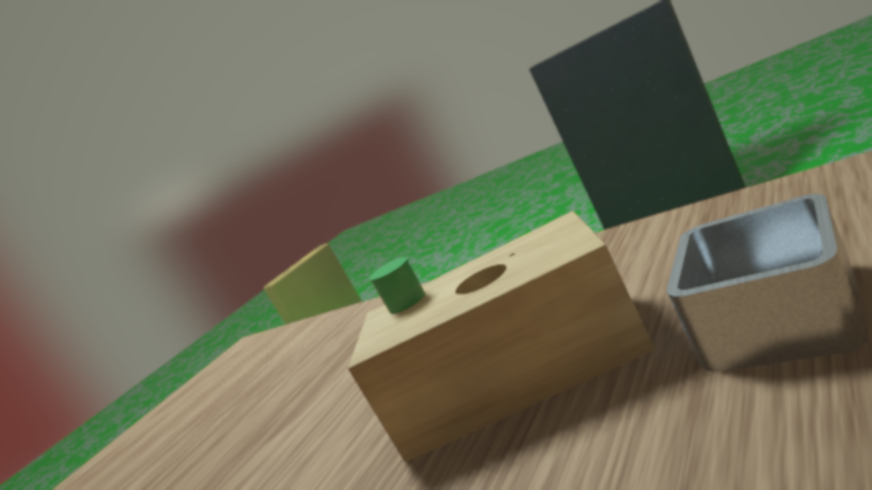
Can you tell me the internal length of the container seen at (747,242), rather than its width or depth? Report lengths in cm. 7 cm
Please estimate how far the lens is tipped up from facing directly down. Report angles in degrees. 77 deg
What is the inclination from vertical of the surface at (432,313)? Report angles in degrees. 90 deg
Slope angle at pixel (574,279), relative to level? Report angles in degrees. 90 deg
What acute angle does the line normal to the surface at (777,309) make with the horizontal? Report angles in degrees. 0 deg
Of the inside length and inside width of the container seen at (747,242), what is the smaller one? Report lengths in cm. 6 cm
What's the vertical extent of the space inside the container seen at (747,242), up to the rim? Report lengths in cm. 4 cm
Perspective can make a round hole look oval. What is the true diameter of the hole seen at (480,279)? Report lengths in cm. 4 cm
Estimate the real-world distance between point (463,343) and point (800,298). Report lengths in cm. 16 cm
